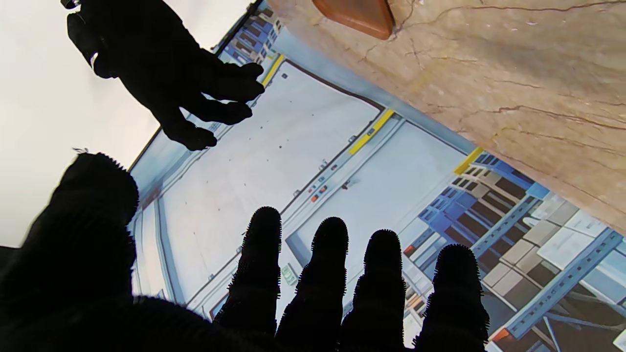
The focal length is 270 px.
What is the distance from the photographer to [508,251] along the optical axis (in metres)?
0.41

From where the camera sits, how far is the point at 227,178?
0.84 meters

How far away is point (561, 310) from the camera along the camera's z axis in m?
0.35

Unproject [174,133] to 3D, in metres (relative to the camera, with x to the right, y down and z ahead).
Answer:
(-0.126, -0.050, 0.255)

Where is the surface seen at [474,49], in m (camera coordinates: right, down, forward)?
(0.189, -0.152, 0.297)

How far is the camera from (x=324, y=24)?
62.8 cm

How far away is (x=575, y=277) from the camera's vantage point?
0.36m

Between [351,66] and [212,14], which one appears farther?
[212,14]

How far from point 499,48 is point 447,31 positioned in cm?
6.7

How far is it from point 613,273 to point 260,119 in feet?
2.82

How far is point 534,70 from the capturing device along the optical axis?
0.26 meters

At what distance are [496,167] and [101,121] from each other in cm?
157.8

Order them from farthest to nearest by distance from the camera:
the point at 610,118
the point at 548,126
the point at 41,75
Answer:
the point at 41,75, the point at 548,126, the point at 610,118

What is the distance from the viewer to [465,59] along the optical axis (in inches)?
12.71

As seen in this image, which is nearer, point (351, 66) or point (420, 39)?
point (420, 39)

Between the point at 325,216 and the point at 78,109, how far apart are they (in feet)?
4.35

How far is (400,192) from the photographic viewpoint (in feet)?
1.76

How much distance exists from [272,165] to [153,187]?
61.0cm

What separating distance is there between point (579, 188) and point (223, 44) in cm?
121.2

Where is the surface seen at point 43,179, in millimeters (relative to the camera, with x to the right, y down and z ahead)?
(-1356, -31, 1359)

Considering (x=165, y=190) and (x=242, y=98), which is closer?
(x=242, y=98)

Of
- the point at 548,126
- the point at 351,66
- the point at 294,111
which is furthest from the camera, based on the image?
the point at 294,111

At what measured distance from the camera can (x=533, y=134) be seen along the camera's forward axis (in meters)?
0.34
